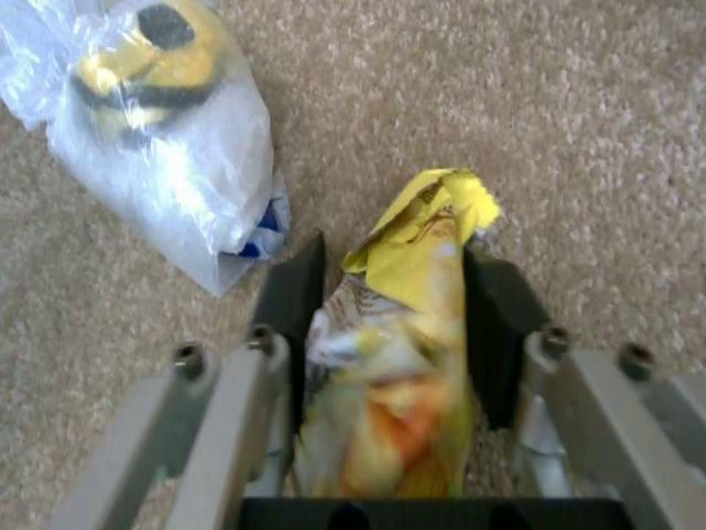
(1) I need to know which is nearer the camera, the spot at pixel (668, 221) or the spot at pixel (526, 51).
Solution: The spot at pixel (668, 221).
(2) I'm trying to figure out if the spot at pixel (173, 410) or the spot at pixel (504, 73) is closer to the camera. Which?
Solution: The spot at pixel (173, 410).
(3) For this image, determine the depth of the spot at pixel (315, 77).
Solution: 199 millimetres.
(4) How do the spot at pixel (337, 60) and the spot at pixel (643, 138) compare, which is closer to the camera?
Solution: The spot at pixel (643, 138).
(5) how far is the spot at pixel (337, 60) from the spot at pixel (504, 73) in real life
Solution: 88 millimetres.
